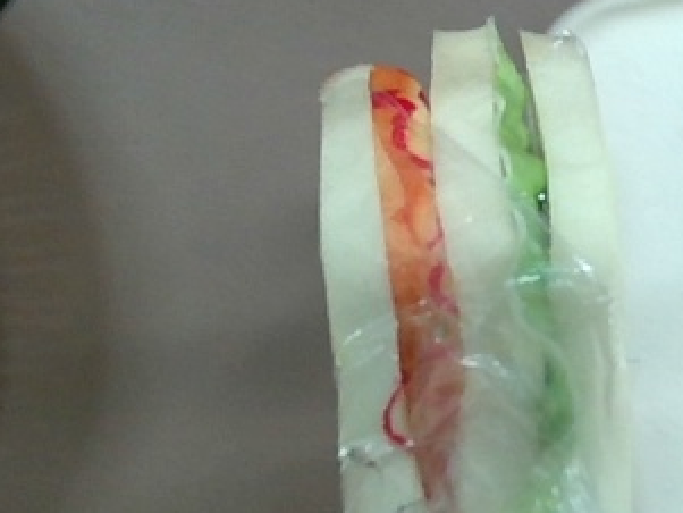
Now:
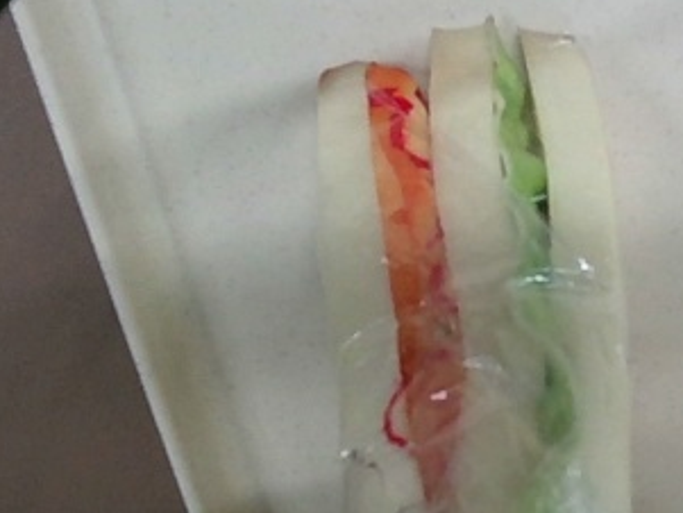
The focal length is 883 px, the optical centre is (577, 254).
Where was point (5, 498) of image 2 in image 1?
hidden
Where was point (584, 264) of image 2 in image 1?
moved
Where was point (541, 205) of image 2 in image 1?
moved
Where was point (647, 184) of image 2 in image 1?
out of view
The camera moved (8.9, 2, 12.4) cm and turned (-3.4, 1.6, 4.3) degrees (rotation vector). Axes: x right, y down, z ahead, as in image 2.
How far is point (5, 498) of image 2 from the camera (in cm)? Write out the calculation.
Same point in image 1: hidden, so can't triangulate
Depth ≈ 21.0 cm
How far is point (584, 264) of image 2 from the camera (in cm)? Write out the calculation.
Same point in image 1: it moved, so can't triangulate
Depth ≈ 13.0 cm
